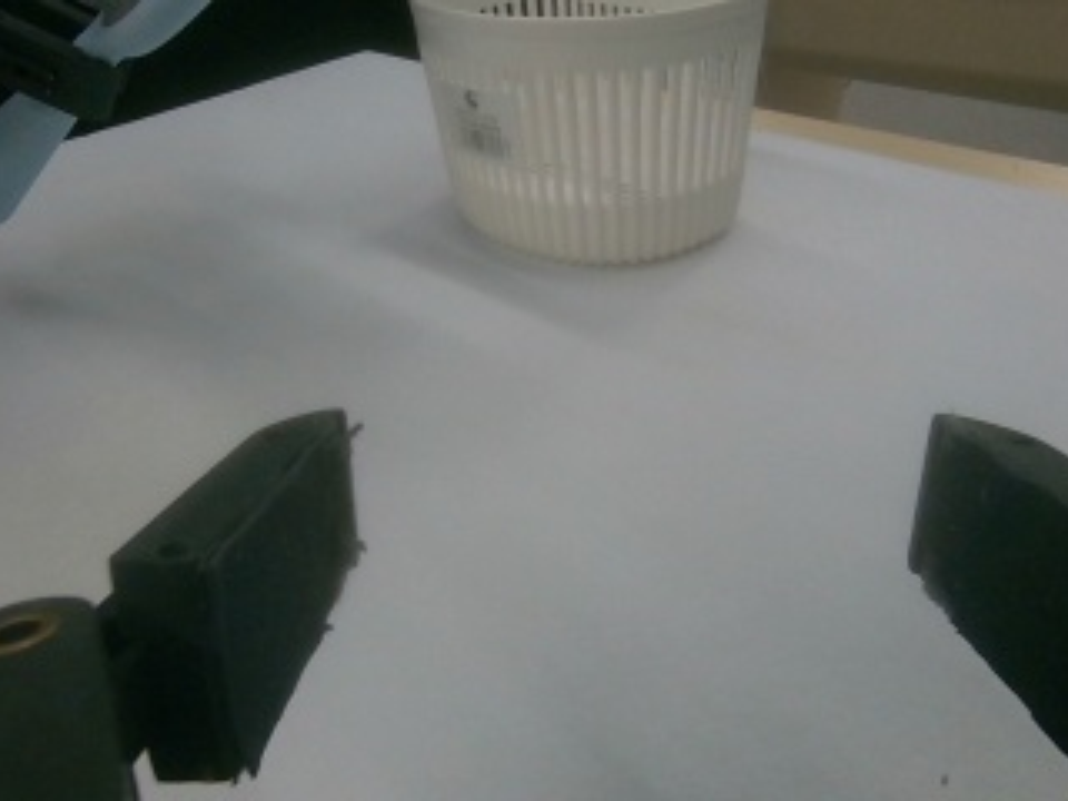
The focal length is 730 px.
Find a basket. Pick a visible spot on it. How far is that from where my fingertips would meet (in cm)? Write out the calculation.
Where the fingertips would meet: at (623, 442), depth ~ 11.2 cm
Basket: at (589, 128), depth ~ 28.2 cm
Forward = object depth - fingertip depth = 28.2 - 11.2 = 17.0 cm
Right of the fingertips ~ 0.0 cm
Down from the fingertips ~ -11.2 cm
Straight-line distance = sqrt(forward**2 + right**2 + down**2) = sqrt(17.0**2 + 0.0**2 + (-11.2)**2) = 20.4 cm
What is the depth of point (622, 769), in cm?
15.9
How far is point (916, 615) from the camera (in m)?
0.183
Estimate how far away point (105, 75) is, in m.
0.266
